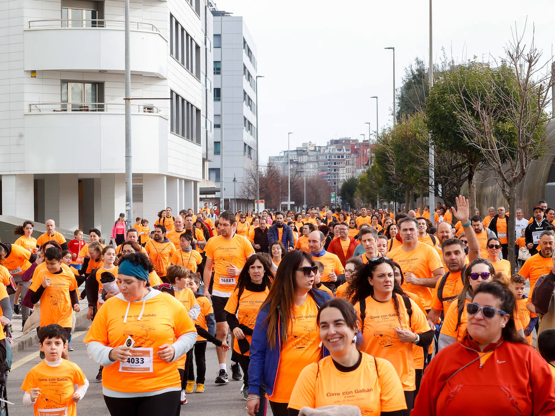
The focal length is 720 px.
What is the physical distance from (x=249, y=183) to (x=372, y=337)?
73958 mm

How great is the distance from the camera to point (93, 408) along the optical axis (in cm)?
790

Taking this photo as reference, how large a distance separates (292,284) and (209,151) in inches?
2201

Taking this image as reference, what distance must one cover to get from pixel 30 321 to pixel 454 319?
6.07m

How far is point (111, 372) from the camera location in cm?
495

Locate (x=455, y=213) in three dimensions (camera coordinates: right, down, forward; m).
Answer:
(1.97, 0.06, 8.00)

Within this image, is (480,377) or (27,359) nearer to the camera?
(480,377)

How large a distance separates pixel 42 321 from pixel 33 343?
3380 millimetres

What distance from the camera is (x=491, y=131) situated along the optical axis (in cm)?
1502

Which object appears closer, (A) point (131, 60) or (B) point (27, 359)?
(B) point (27, 359)

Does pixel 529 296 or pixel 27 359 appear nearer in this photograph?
pixel 529 296

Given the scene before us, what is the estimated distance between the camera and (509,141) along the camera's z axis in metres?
20.4

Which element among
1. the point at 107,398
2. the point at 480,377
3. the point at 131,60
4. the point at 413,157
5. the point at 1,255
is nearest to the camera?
the point at 480,377

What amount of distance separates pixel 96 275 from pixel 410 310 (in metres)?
6.43

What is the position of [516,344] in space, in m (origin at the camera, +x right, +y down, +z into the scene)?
(1.11, 0.63, 3.36)

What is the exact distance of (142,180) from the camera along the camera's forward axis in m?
35.8

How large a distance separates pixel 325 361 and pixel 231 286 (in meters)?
6.13

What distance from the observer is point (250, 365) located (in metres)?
5.06

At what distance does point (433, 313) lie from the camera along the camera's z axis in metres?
6.78

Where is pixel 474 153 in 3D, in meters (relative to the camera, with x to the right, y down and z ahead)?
(6.40, -1.76, 23.42)

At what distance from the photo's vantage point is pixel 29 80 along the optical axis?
99.8 feet

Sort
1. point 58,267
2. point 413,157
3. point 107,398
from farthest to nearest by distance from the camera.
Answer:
point 413,157, point 58,267, point 107,398

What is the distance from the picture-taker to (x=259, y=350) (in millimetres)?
5037
